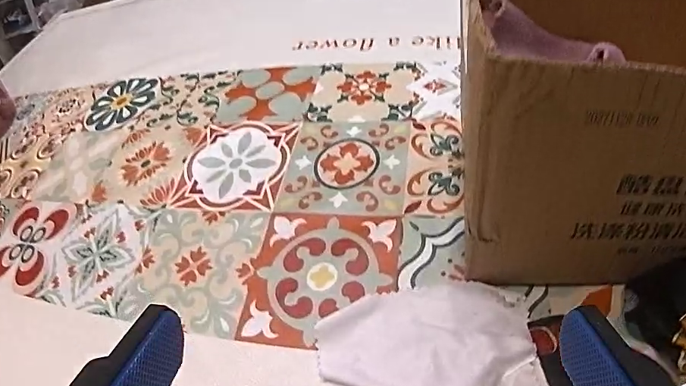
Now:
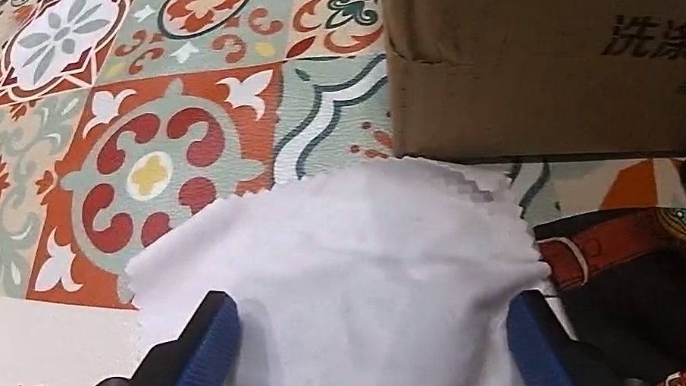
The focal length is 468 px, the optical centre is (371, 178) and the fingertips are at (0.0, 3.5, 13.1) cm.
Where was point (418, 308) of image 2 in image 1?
[469, 357]
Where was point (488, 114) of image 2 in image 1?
[514, 264]
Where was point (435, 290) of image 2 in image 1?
[478, 349]
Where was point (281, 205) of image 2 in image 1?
[402, 301]
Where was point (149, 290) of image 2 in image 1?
[325, 340]
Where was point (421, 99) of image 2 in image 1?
[481, 255]
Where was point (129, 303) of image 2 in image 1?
[312, 346]
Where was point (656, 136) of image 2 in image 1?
[611, 273]
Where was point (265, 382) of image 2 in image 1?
out of view
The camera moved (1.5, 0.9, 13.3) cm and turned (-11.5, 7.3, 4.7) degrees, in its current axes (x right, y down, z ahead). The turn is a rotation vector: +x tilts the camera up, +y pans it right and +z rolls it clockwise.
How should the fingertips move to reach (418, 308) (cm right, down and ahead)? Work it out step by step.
Same point in image 1: (469, 357)
Lens distortion: too large to triangulate
Estimated depth ~ 12.6 cm
Right of the camera = (x - centre x) * depth / focal length = (418 - 371) * 12.6 / 468 = 1.3 cm
Down from the camera = (y - centre y) * depth / focal length = (308 - 178) * 12.6 / 468 = 3.5 cm
From the fingertips = (right, down, depth) - fingertips = (1.3, 3.5, 12.6) - (0.0, 3.5, 13.1) = (1.3, 0.0, -0.5) cm
Between the fingers? yes
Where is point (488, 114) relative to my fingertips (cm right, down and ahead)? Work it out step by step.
Same point in image 1: (514, 264)
Lens distortion: too large to triangulate
Estimated depth ~ 12.5 cm
Right of the camera = (x - centre x) * depth / focal length = (488 - 371) * 12.5 / 468 = 3.1 cm
Down from the camera = (y - centre y) * depth / focal length = (114 - 178) * 12.5 / 468 = -1.7 cm
From the fingertips = (right, down, depth) - fingertips = (3.1, -1.7, 12.5) - (0.0, 3.5, 13.1) = (3.1, -5.2, -0.6) cm
Between the fingers? no
